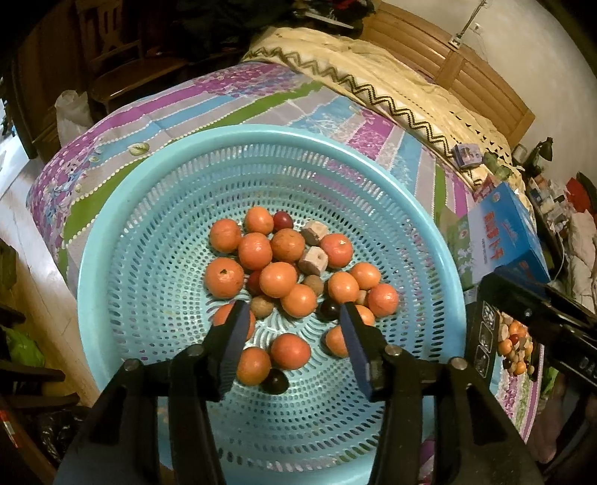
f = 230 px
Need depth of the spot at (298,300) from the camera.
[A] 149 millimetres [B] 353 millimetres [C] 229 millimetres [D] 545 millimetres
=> [C]
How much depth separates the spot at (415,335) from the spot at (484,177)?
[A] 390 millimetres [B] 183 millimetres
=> [A]
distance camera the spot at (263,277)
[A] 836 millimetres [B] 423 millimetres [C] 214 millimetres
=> [C]
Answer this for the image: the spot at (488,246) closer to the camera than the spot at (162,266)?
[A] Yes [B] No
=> [B]
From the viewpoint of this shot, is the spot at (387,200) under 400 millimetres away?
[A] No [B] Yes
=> [B]
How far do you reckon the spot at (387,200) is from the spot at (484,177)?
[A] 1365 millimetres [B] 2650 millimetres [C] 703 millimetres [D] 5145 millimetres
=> [C]
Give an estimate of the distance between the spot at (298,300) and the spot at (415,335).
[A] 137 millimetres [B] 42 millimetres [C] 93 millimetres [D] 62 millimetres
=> [A]
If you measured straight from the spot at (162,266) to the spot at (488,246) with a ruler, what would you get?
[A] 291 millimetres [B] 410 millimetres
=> [B]
